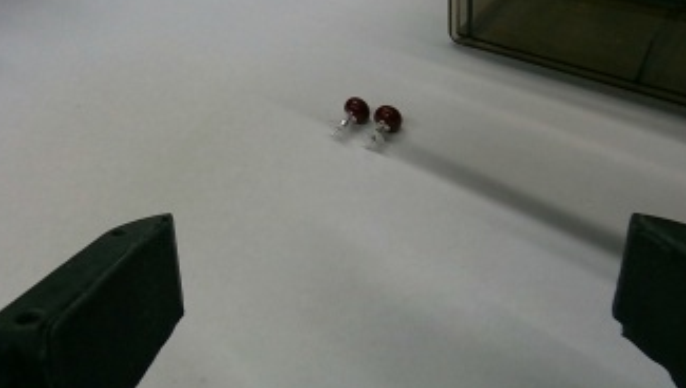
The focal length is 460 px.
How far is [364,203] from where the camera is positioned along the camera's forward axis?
0.543 ft

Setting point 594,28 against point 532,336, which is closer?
point 532,336

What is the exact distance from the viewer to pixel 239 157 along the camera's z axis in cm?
19.4

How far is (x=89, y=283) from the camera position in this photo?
0.065 meters

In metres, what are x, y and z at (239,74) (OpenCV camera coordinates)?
(-0.052, -0.060, 0.234)

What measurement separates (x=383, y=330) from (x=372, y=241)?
0.103ft

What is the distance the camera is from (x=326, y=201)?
169mm

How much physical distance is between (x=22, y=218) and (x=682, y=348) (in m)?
0.229

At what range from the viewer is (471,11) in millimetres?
198

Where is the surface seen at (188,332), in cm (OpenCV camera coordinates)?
(-4.9, 4.4, 14.6)

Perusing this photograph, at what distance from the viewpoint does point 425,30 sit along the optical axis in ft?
0.748

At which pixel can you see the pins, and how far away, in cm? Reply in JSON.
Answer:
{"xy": [389, 119], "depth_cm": 18.1}

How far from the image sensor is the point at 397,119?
0.182 metres

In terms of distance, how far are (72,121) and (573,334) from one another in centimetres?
24.2

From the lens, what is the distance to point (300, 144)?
0.192m

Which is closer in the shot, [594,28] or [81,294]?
[81,294]

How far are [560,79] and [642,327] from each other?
13.3 cm

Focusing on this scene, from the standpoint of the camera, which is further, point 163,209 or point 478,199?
point 163,209
